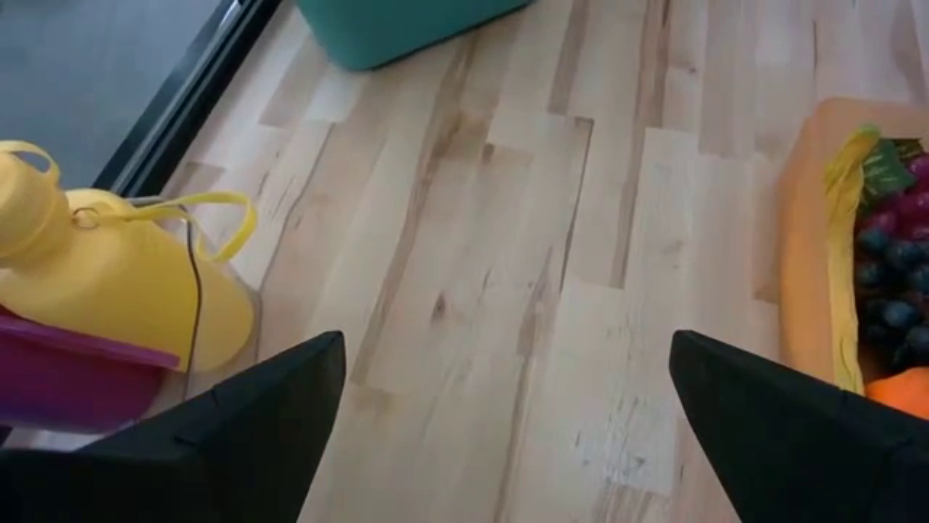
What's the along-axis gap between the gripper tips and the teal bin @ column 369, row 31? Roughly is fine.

about 36 centimetres

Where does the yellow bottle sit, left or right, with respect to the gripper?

left

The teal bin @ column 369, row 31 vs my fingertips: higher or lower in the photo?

higher

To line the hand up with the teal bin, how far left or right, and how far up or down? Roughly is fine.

left: 10 centimetres; up: 11 centimetres

